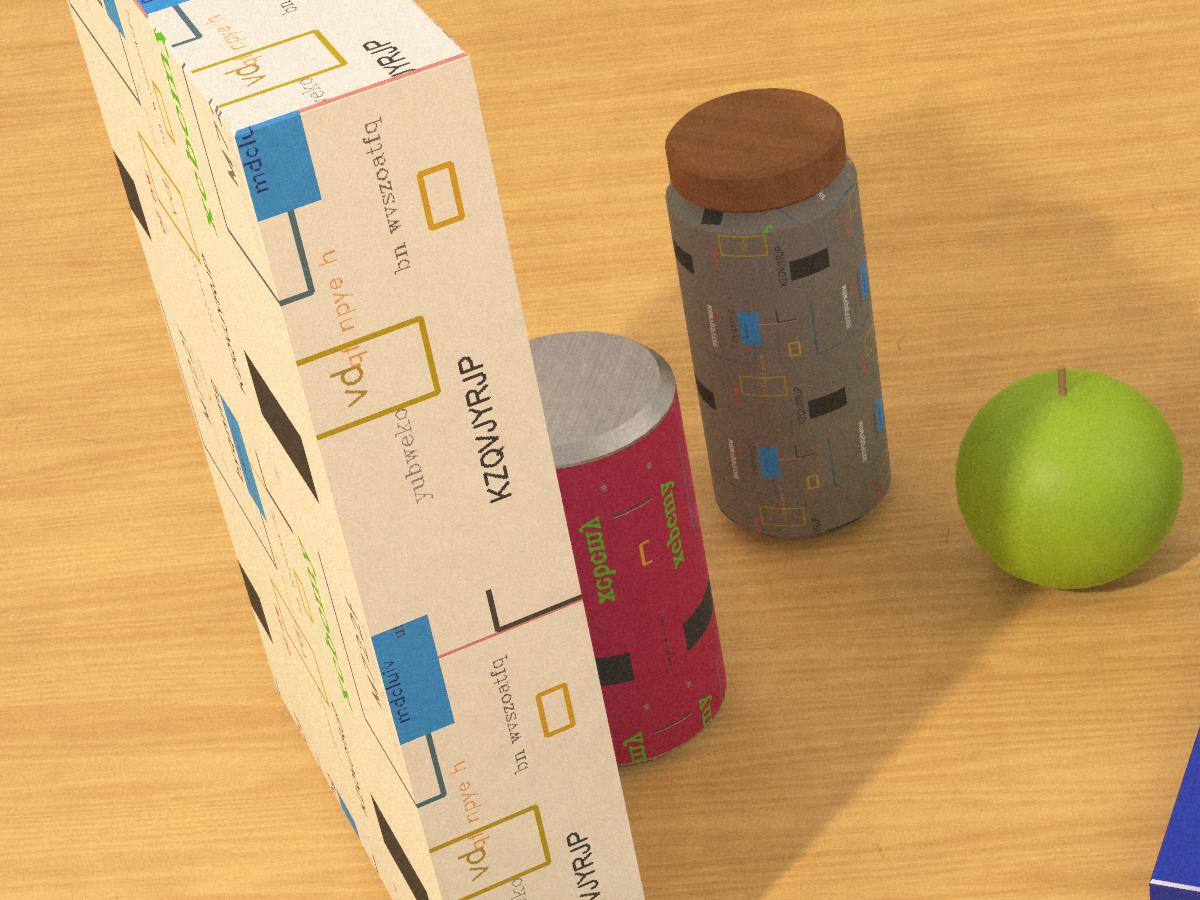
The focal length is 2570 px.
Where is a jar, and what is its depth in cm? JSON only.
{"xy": [778, 311], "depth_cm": 80.4}
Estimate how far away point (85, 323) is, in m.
1.05
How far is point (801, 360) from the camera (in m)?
0.81
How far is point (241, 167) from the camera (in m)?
0.53
